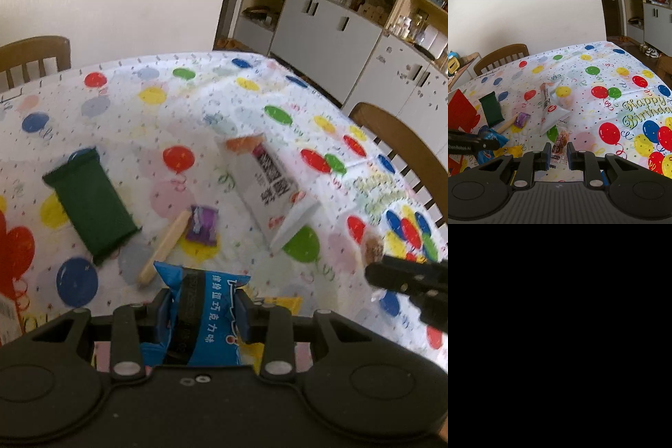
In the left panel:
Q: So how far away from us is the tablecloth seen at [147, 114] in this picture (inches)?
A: 12.1 inches
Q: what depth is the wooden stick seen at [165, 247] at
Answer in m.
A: 0.209 meters
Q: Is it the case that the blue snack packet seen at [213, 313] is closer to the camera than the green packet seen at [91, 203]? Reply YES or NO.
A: YES
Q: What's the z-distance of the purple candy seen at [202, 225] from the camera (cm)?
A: 22.9 centimeters
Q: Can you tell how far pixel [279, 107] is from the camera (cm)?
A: 38.7 centimeters
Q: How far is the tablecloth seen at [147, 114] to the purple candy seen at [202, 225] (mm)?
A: 183 millimeters
